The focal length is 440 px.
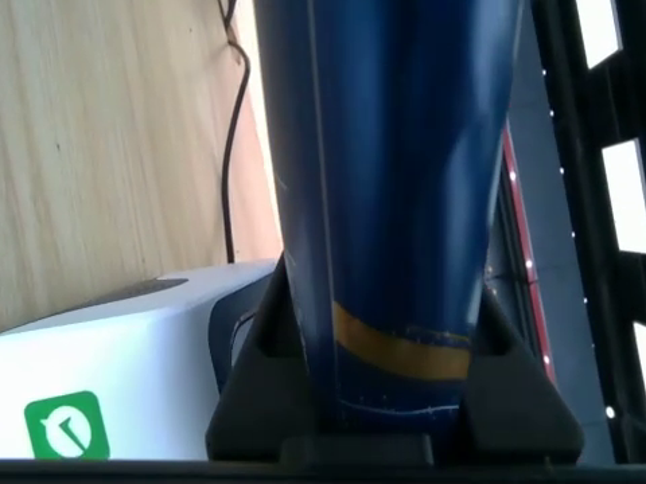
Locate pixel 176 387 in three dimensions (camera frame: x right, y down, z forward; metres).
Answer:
(-0.032, 0.032, 0.098)

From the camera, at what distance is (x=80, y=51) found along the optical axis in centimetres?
18.5

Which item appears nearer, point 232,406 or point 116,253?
point 232,406

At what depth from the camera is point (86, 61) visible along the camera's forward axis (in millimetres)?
188

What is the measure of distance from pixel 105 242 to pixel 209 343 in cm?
9.6

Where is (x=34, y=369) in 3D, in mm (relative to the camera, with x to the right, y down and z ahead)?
(-63, 28, 98)

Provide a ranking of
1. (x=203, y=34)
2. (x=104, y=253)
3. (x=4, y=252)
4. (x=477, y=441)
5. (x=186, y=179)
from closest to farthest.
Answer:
(x=477, y=441) → (x=4, y=252) → (x=104, y=253) → (x=186, y=179) → (x=203, y=34)

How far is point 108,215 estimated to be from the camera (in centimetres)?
18.0

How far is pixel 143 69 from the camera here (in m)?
0.238

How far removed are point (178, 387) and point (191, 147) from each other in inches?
8.40

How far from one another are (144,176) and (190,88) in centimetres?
11.2

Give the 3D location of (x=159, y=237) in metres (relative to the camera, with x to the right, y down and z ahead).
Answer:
(-0.080, -0.002, 0.217)

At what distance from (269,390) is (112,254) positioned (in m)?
0.131

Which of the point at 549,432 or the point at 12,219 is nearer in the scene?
the point at 549,432

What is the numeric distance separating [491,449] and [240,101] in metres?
0.403

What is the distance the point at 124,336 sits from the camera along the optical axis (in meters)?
0.097

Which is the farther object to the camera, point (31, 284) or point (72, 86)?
point (72, 86)

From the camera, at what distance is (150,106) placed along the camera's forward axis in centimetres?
23.7

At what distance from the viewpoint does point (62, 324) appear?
10.2 cm

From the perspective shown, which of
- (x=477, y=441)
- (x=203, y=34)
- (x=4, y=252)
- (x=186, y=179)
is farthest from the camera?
(x=203, y=34)

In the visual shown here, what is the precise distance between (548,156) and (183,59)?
2.245 meters

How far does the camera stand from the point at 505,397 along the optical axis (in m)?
0.070

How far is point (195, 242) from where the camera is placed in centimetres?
26.0
